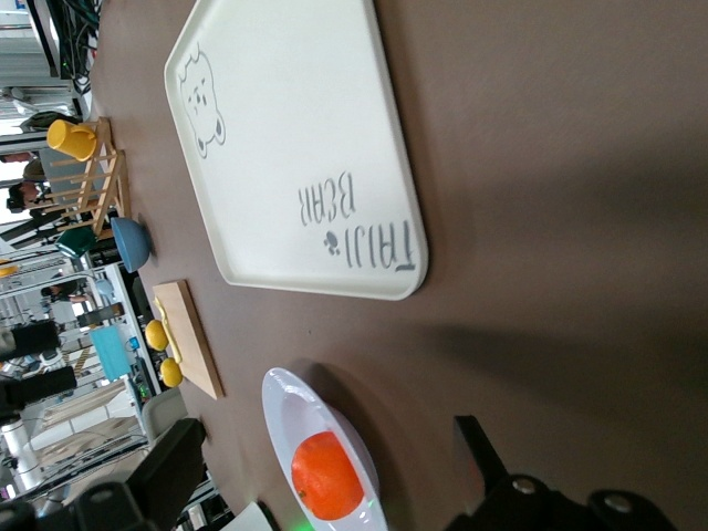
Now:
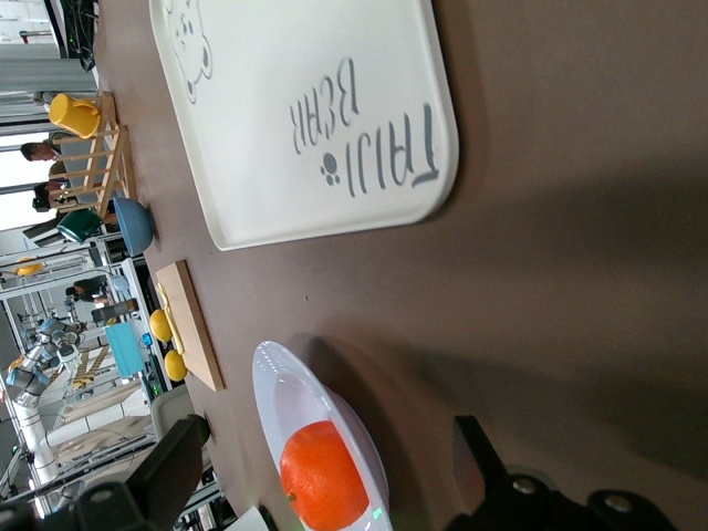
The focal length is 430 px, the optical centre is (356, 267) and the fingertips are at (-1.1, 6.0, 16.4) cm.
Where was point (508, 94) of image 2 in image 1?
[459, 229]
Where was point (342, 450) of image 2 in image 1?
[341, 455]
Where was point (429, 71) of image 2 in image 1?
[408, 201]
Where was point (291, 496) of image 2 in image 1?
[301, 493]
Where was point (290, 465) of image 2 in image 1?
[300, 468]
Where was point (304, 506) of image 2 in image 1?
[313, 500]
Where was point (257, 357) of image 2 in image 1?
[267, 380]
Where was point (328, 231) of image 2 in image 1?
[328, 291]
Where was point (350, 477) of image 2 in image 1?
[349, 476]
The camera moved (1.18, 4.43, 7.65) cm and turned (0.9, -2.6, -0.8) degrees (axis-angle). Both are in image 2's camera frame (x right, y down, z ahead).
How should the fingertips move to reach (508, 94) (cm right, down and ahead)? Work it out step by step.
Match in image 1: (459, 229)
Lens distortion: small
With the camera's turn undone = (459, 229) rotated by (-0.9, 2.6, 0.8) degrees = (480, 237)
Disparity in y = 237 - 94 = 143 px
Pixels from centre = 237 - 267 = -30 px
Depth = (focal length * move down - pixels from centre * move ahead) / disparity = (430 * 4.43 - (-30) * 7.65) / 143 = (1904.9 - (-229.5)) / 143 = 2134.4 / 143 = 14.9 cm
Right of the camera = (x - centre x) * depth / focal length = (508 - 356) * 14.9 / 430 = 5.3 cm
Down from the camera = (y - centre y) * depth / focal length = (94 - 267) * 14.9 / 430 = -6.0 cm
Offset = (right, down, depth) - fingertips = (5.3, -6.0, 14.9) - (-1.1, 6.0, 16.4) = (6.4, -12.0, -1.5) cm
If I closed now, would that point be between the fingertips? no
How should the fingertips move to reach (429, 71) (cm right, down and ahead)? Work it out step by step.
Match in image 1: (408, 201)
Lens distortion: small
With the camera's turn undone = (408, 201) rotated by (-0.9, 2.6, 0.8) degrees = (429, 208)
Disparity in y = 208 - 71 = 137 px
Pixels from centre = 208 - 267 = -59 px
Depth = (focal length * move down - pixels from centre * move ahead) / disparity = (430 * 4.43 - (-59) * 7.65) / 137 = (1904.9 - (-451.35)) / 137 = 2356.25 / 137 = 17.2 cm
Right of the camera = (x - centre x) * depth / focal length = (429 - 356) * 17.2 / 430 = 2.9 cm
Down from the camera = (y - centre y) * depth / focal length = (71 - 267) * 17.2 / 430 = -7.8 cm
Offset = (right, down, depth) - fingertips = (2.9, -7.8, 17.2) - (-1.1, 6.0, 16.4) = (4.0, -13.8, 0.8) cm
If I closed now, would that point be between the fingertips? no
